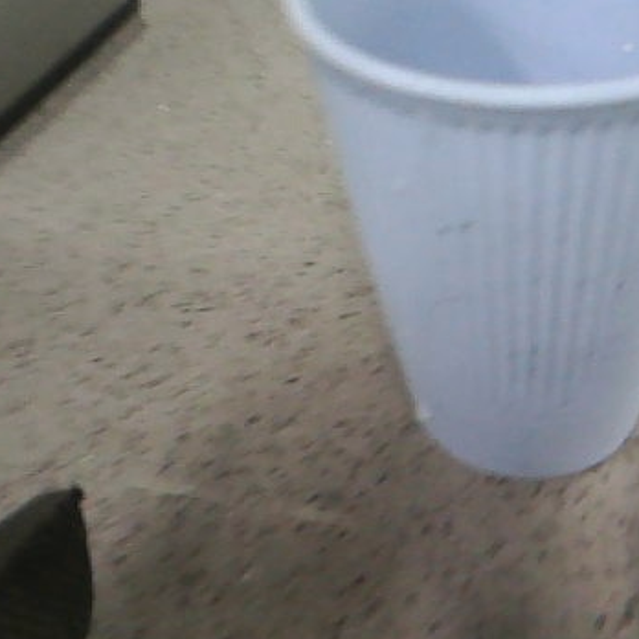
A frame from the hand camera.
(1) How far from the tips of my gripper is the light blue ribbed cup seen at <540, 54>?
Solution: 101 millimeters
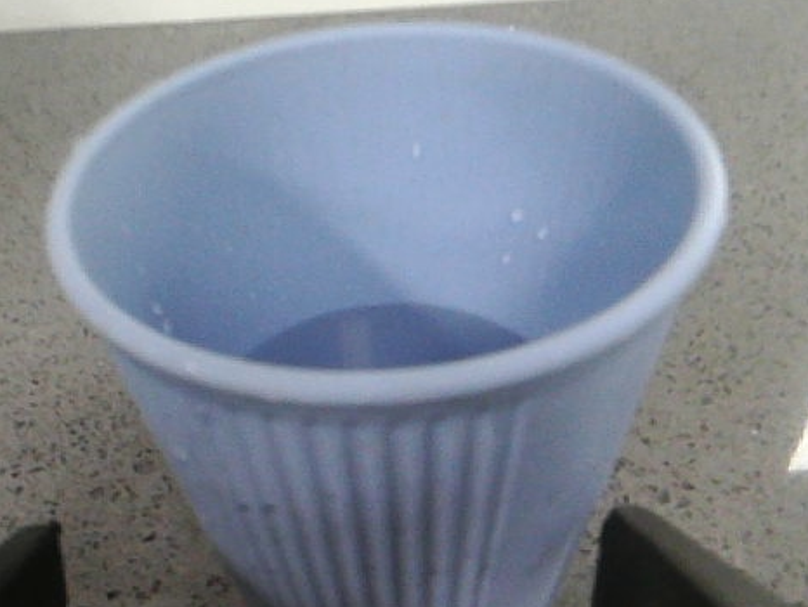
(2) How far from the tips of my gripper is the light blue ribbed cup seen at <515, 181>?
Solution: 68 millimeters
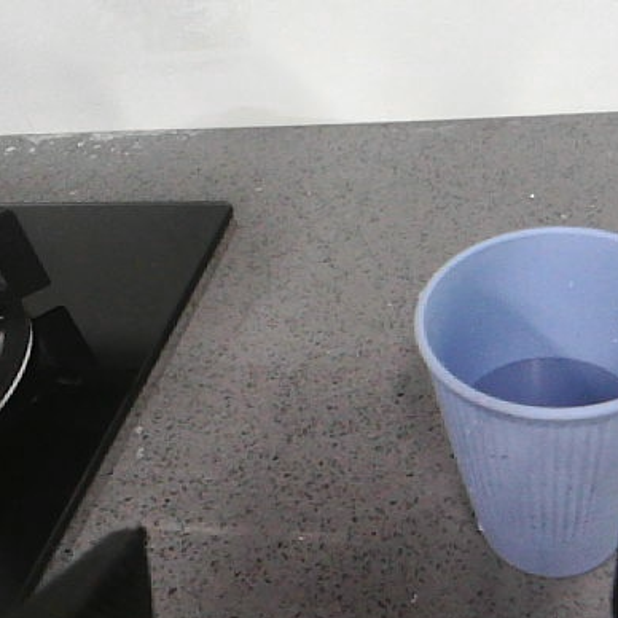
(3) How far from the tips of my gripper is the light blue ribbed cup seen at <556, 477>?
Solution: 118 millimeters
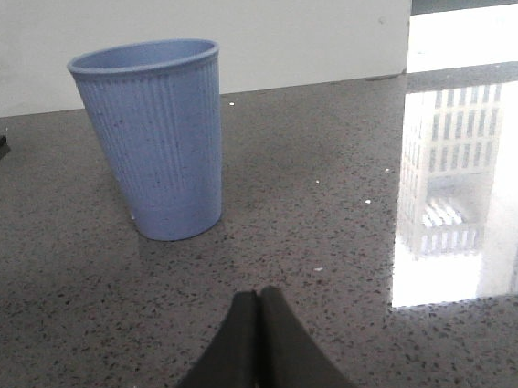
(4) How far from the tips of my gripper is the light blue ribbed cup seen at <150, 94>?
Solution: 143 millimeters
